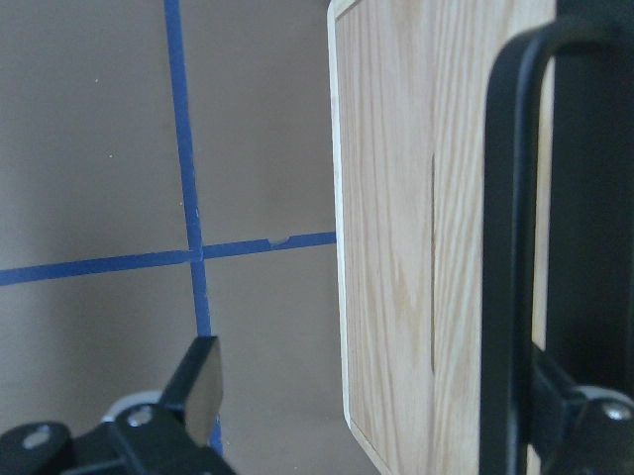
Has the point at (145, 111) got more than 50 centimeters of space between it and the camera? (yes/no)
No
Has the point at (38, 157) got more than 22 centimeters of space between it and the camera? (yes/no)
Yes
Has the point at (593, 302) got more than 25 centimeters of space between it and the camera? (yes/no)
No
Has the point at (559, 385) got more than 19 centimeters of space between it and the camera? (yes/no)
No
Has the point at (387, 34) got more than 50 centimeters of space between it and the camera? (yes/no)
No
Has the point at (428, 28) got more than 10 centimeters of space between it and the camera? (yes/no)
Yes
